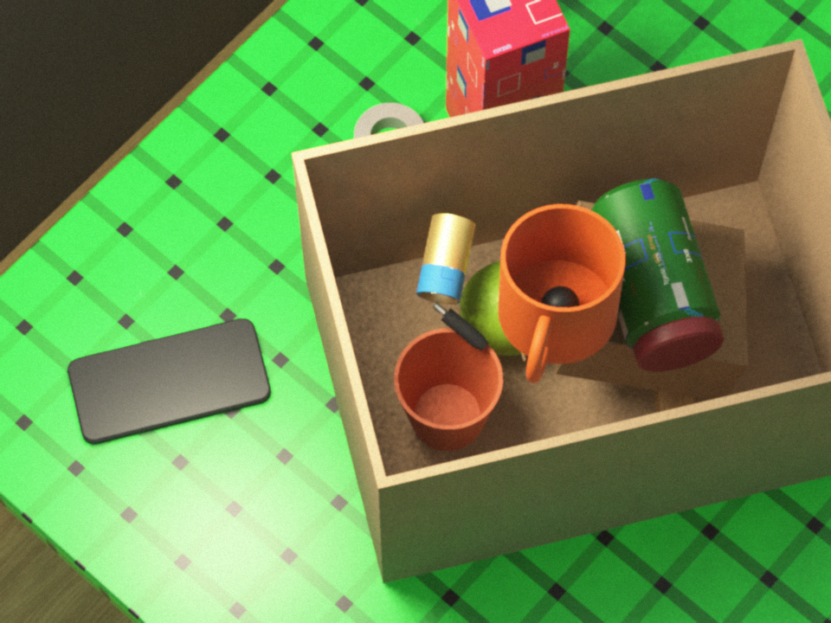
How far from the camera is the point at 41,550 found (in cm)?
250.1

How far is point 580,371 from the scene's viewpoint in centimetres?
185.1

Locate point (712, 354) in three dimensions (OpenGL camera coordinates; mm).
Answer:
(221, -32, -1830)

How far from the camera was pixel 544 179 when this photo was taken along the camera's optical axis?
74.12 inches

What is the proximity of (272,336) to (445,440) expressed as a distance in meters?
0.175

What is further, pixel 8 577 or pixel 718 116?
pixel 8 577

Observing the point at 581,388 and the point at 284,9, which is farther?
the point at 284,9

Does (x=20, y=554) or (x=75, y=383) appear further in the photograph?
(x=20, y=554)

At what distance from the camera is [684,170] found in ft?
6.335

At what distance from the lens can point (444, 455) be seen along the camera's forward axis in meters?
1.894

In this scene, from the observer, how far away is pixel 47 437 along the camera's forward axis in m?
1.904

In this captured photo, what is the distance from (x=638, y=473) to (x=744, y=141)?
30.3 centimetres

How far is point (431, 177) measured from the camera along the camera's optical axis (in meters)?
1.831

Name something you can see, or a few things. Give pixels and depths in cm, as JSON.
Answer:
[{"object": "battery", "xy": [446, 259], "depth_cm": 181.6}, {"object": "phone", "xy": [169, 381], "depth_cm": 191.3}]

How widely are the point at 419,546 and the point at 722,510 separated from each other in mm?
247

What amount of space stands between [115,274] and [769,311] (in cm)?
51.8

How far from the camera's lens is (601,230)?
1.745m

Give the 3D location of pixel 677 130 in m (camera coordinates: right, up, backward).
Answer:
(0.198, 0.137, -1.861)
